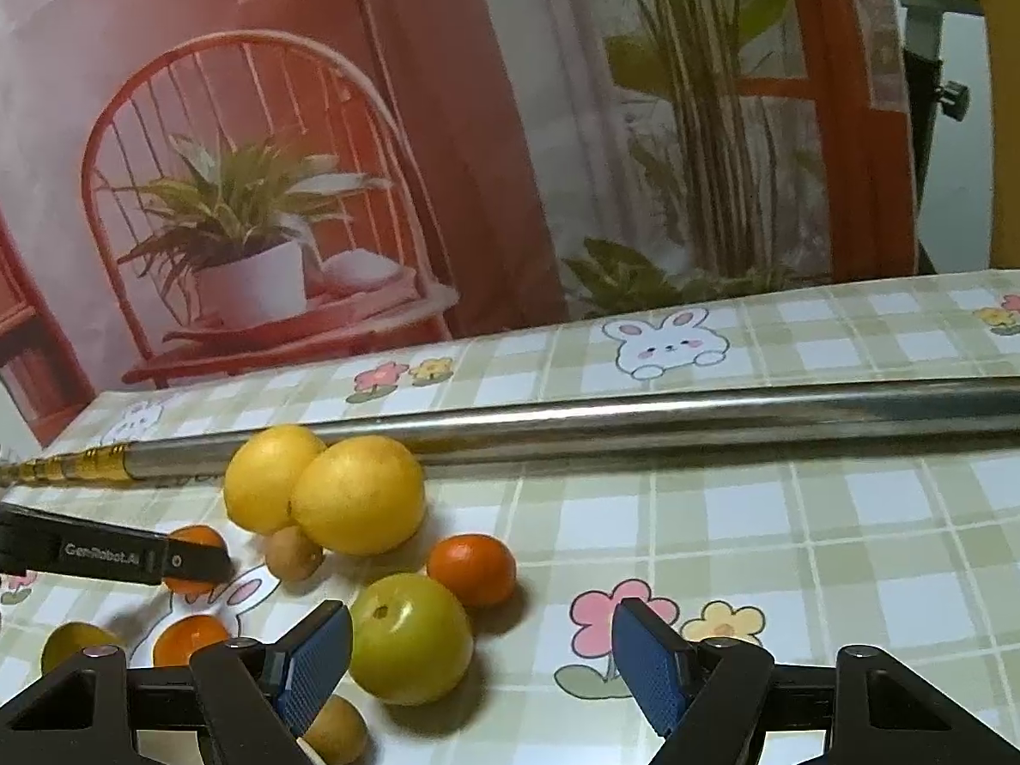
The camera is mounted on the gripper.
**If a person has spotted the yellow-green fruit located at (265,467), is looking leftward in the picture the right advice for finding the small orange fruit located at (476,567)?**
No

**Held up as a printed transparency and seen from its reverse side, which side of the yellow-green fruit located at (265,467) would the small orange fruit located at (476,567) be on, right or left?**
Left

